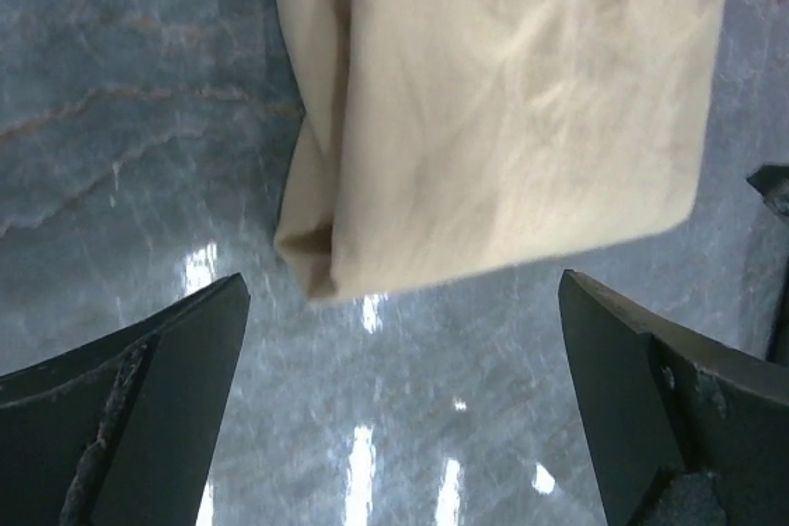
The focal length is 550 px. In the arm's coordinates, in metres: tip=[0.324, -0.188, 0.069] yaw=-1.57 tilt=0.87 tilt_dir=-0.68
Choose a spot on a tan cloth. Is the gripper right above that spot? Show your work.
Tan cloth: pixel (501, 39)
Where the gripper would land: (360, 266)
Offset right in the picture: about 0.059 m
Offset up in the picture: about 0.068 m
Picture right, in the arm's axes = (cos(yaw), sin(yaw)) = (cos(-1.57), sin(-1.57)) = (0.001, -1.000)
Picture up, in the arm's axes = (-sin(yaw), cos(yaw)) = (1.000, 0.001)
Move = offset right * picture right + offset up * picture up = 0.059 * (0.001, -1.000) + 0.068 * (1.000, 0.001) = (0.068, -0.059) m
Goal = tip + move = (0.324, -0.188) + (0.068, -0.059) = (0.392, -0.247) m
Length of the move = sqrt(0.068^2 + (-0.059)^2) = 0.090 m
Lined up (within 0.02 m)? 0.090 >= 0.02, so no
